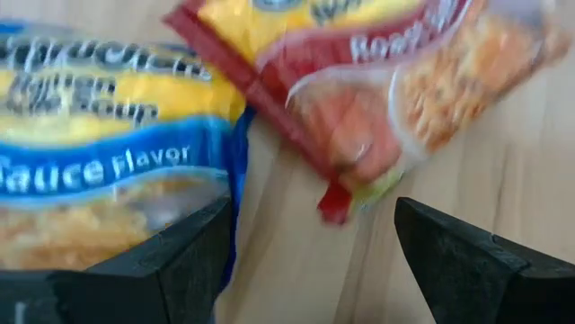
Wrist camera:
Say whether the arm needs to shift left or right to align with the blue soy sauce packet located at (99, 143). Left, that's it.
